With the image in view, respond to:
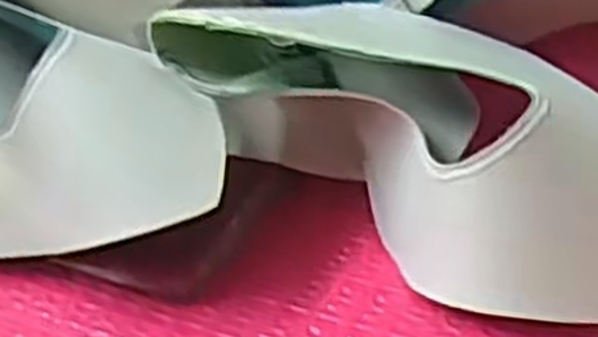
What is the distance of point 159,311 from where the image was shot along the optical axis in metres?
0.442

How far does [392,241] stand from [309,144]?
0.071 m

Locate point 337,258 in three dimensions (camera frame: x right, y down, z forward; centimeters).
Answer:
(1.7, 4.1, 46.4)

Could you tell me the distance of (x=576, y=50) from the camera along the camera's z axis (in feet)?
2.045

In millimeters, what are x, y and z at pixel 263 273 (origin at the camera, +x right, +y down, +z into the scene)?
(-15, 45, 449)

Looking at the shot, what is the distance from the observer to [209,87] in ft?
1.491

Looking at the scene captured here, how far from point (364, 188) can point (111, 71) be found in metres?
0.131

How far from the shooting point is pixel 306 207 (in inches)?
19.11

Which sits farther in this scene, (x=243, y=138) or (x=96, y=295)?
(x=243, y=138)

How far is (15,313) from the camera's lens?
1.482 feet

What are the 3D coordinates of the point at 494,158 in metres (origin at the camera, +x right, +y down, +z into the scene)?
(0.076, -0.004, 0.396)

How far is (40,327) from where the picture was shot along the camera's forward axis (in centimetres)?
44.3

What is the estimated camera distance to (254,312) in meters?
0.437

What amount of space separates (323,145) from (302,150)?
11mm

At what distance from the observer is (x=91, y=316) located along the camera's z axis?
1.458 ft

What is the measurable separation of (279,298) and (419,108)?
10.4 centimetres

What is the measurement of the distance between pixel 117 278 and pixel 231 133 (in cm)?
9.9

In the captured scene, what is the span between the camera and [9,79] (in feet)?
1.704

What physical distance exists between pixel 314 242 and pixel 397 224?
1.54 inches
